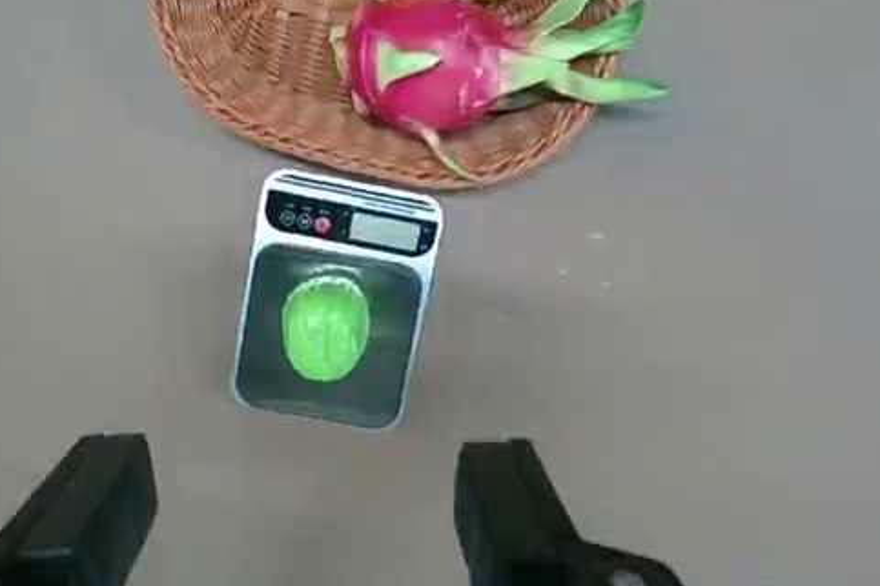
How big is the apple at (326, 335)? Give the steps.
Real size ≈ 7.9 cm
Edges: (326, 277), (326, 381)
Apparent size = 381 - 277 = 104 px
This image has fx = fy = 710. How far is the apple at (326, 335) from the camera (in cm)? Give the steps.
Depth = focal length · real size / apparent size = 710 · 7.9 / 104 = 53.9 cm
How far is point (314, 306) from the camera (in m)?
0.515
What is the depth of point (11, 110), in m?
0.589
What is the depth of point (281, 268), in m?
0.574
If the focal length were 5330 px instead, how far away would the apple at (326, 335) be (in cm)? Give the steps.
Depth = focal length · real size / apparent size = 5330 · 7.9 / 104 = 404.9 cm
